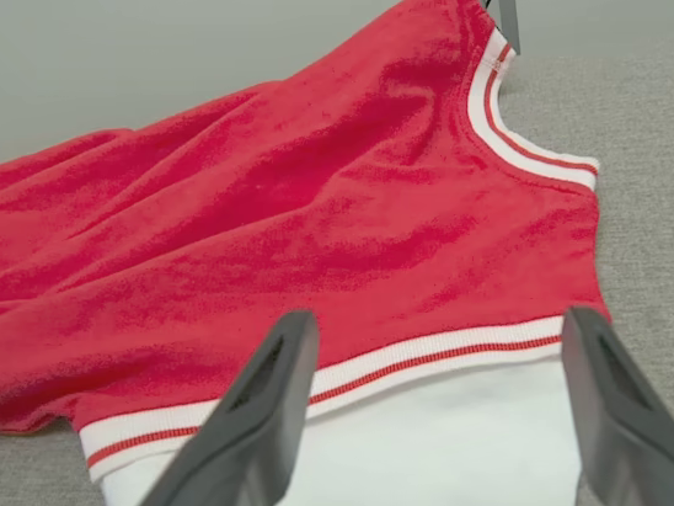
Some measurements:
Query: Which one is closer up, the spot at (450, 47) or the spot at (274, 387)? Use a full sentence.
Result: When the spot at (450, 47) and the spot at (274, 387) are compared by distance to the camera, the closer is the spot at (274, 387).
Query: Which is further into the scene, the spot at (35, 182) or the spot at (352, 209)? Use a full sentence.
Result: Seen from the camera, of the spot at (35, 182) and the spot at (352, 209) the further one is the spot at (35, 182).
Query: The spot at (352, 209) to the spot at (35, 182), how far? Use a full sentence.
Result: The distance of the spot at (352, 209) from the spot at (35, 182) is about 6.5in.
Query: Guess how far the spot at (443, 134) is from the lens. Use a full sentence.
Result: The estimated depth of the spot at (443, 134) from the camera is 11.3in.
Query: What's the distance between the spot at (274, 387) and the spot at (118, 153)? Use a full sentence.
Result: The 3D distance between the spot at (274, 387) and the spot at (118, 153) comes to 10.2in.
Query: does the spot at (416, 16) sit further than 30in away from the lens
Write 1 for yes and 0 for no.
Result: 0
Query: How far back from the lens is the spot at (118, 153)? Use a full sentence.
Result: The camera's distance to the spot at (118, 153) comes out to 12.5in.
